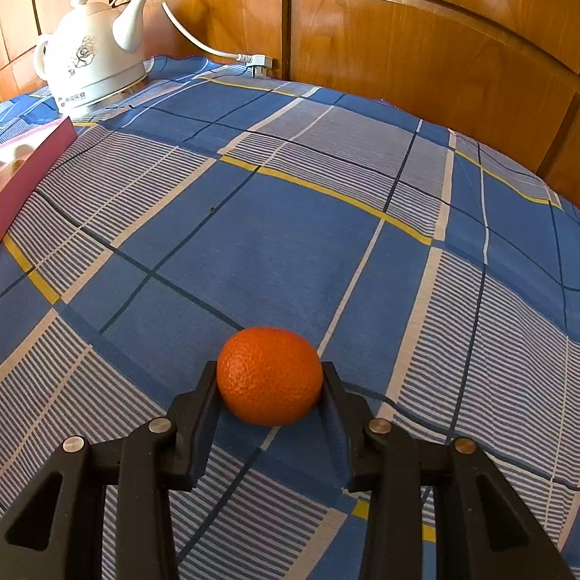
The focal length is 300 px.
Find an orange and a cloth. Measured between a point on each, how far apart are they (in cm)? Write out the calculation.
Orange: at (268, 370), depth ~ 9.3 cm
Cloth: at (223, 201), depth ~ 18.5 cm
Difference in the image plane ~ 8.9 cm
Depth difference = 18.5 - 9.3 = 9.2 cm
Total distance = sqrt(difference in the image plane**2 + depth difference**2) = sqrt(8.9**2 + 9.2**2) = 12.8 cm
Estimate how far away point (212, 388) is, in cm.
9.7
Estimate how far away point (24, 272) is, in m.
0.150
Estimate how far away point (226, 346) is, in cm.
10.6
